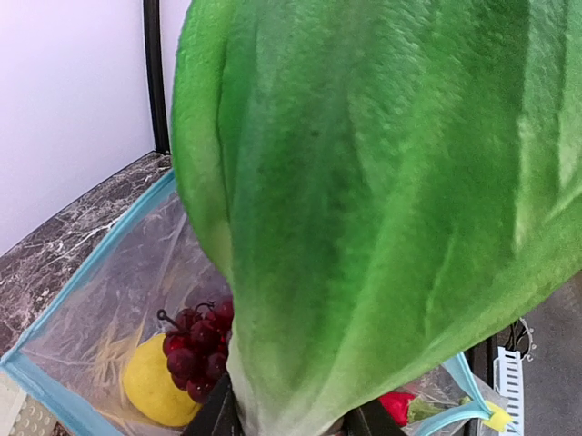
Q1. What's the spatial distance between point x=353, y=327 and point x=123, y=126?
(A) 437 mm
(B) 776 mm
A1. B

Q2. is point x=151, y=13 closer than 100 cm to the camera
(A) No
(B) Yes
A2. B

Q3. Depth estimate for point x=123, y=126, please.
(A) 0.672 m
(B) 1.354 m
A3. A

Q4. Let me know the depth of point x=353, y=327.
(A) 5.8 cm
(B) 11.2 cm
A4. A

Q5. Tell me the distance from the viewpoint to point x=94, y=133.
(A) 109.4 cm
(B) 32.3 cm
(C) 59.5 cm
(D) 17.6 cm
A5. C

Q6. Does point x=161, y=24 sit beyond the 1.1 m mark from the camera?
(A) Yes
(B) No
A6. B

